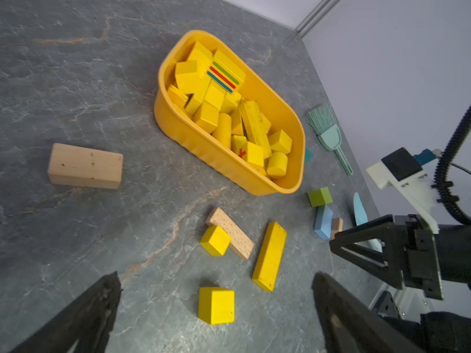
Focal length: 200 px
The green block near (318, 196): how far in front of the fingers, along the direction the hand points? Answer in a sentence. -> The remaining forward travel before the fingers are even with the green block near (318, 196) is 0.268 m.
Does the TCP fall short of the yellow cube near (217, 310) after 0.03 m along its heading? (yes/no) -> yes
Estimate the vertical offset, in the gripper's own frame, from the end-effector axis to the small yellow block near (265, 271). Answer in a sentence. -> For the arm to point straight at the small yellow block near (265, 271), its up/down shift in the gripper's own frame is 0.153 m down.
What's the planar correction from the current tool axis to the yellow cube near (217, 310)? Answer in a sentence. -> The alignment correction needed for the yellow cube near (217, 310) in the tool frame is 0.007 m right and 0.130 m down.
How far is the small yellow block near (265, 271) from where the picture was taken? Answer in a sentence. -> The distance from the camera to the small yellow block near (265, 271) is 0.280 m.
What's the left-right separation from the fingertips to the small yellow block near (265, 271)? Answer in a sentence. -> The sideways correction needed to align the end effector with the small yellow block near (265, 271) is 0.078 m right.
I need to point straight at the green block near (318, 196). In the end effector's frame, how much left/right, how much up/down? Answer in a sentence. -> The in-plane displacement from the gripper axis to the green block near (318, 196) amounts to 0.214 m right and 0.126 m down.
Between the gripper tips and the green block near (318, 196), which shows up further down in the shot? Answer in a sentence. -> The gripper tips are further down in the shot.
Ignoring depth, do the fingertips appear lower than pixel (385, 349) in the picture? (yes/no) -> No.
